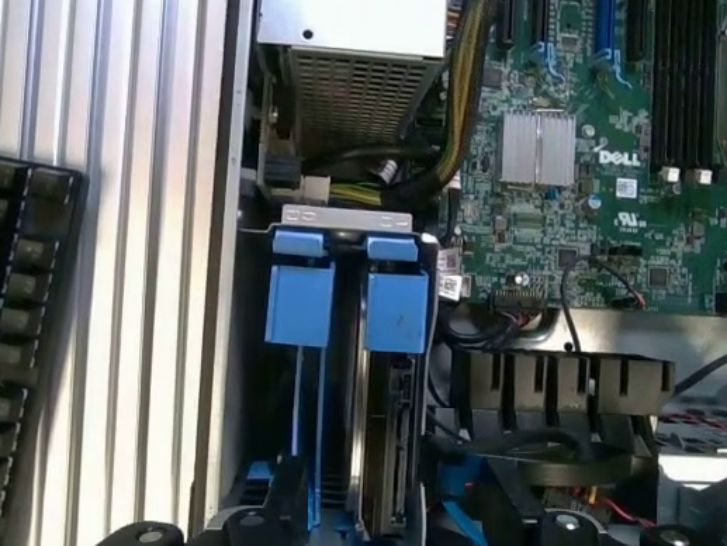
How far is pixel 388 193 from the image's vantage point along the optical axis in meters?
0.256

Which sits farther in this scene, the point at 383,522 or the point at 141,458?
the point at 141,458

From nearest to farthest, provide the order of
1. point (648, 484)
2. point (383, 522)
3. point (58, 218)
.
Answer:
point (383, 522) < point (648, 484) < point (58, 218)

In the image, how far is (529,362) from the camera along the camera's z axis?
0.254 metres

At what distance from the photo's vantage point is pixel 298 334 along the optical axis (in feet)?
0.604

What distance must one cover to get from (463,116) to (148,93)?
0.202 meters

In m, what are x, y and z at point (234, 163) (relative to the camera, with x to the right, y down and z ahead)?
(-0.040, -0.034, 0.170)

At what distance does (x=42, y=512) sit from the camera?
33.0 centimetres

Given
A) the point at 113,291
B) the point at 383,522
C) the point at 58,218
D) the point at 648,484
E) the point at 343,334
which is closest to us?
the point at 383,522

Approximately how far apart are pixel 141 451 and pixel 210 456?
0.199 meters

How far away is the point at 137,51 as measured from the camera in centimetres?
33.6

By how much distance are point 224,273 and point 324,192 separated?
0.273 ft

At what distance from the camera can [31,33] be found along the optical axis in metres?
0.329

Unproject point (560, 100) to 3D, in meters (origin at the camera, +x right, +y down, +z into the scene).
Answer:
(0.118, -0.104, 0.331)

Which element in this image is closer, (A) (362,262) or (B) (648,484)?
(A) (362,262)

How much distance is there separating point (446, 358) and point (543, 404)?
0.082 metres

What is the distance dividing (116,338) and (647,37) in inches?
14.72

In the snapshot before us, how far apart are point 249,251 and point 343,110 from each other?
0.090 meters

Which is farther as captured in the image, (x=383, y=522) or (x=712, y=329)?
(x=712, y=329)

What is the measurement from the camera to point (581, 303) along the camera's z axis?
1.088ft

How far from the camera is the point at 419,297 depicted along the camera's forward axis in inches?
7.40

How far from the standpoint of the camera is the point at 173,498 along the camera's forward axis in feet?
1.116

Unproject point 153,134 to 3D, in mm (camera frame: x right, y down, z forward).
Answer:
(-130, -86, 336)
